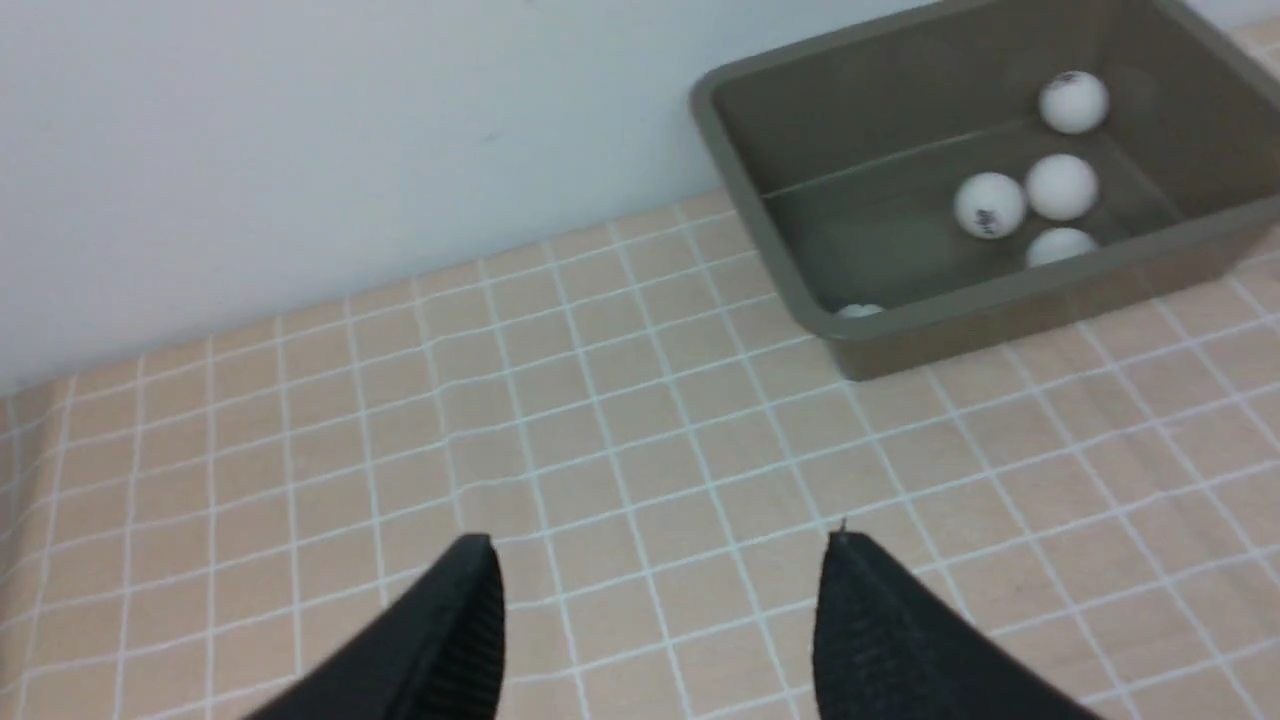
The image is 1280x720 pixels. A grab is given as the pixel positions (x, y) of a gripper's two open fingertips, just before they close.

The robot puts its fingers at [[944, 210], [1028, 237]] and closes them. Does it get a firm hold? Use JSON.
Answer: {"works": true}

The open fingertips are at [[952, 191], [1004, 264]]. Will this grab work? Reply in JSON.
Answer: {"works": true}

